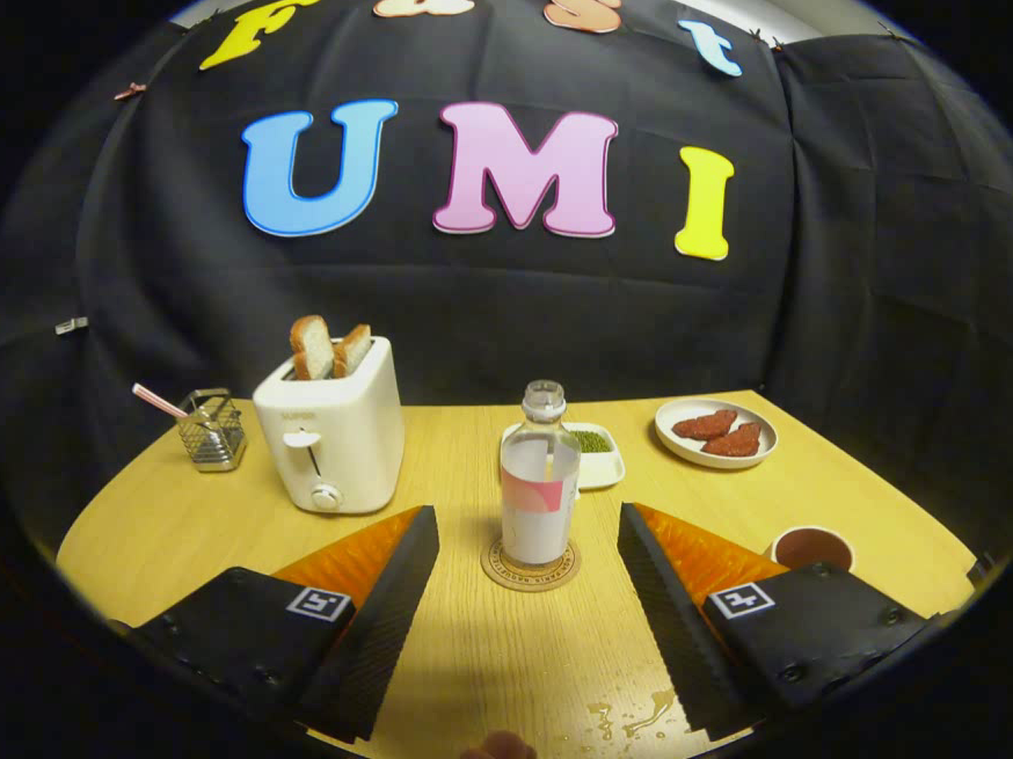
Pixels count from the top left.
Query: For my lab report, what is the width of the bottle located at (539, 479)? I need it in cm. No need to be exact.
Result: My estimate is 5 cm.
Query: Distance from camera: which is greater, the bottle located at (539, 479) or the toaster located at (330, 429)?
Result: That would be the toaster.
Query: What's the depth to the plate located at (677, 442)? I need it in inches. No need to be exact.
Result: Somewhere near 19 in.
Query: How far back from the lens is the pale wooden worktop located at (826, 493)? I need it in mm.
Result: Looks like 360 mm.
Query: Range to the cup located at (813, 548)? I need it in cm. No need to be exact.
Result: That's 20 cm.
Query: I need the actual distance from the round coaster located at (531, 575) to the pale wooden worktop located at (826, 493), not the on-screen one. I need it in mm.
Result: My estimate is 399 mm.
